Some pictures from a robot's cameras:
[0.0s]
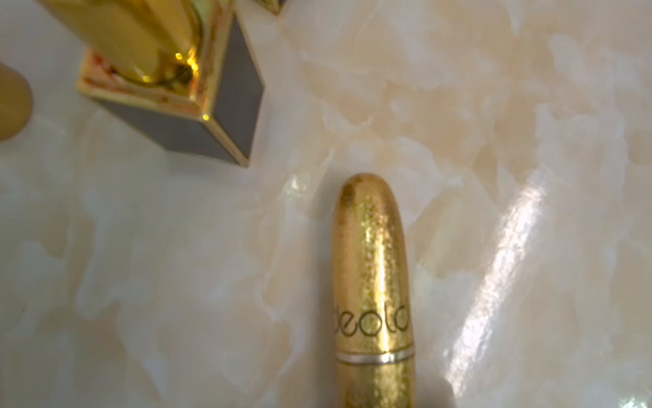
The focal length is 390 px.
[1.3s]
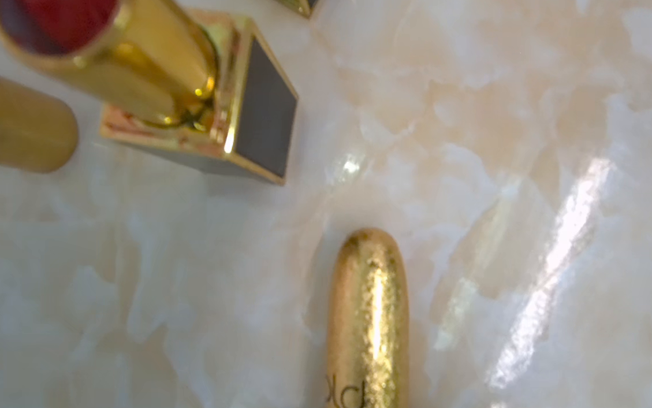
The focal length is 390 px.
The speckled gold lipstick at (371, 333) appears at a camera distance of 8 centimetres.
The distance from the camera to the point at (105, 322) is 11 centimetres.
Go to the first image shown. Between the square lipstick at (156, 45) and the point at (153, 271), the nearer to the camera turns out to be the square lipstick at (156, 45).
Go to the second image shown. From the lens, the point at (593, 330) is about 9 centimetres away.
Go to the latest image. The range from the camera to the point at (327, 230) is 10 centimetres.
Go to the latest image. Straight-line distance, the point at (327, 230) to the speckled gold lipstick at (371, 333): 3 centimetres.
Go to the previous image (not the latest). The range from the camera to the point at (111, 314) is 10 centimetres.
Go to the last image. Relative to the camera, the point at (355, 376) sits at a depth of 8 centimetres.
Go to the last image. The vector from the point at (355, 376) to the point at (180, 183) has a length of 6 centimetres.
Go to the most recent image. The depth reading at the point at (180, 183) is 11 centimetres.
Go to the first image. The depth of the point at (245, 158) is 10 centimetres.
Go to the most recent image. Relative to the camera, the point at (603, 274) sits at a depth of 9 centimetres.
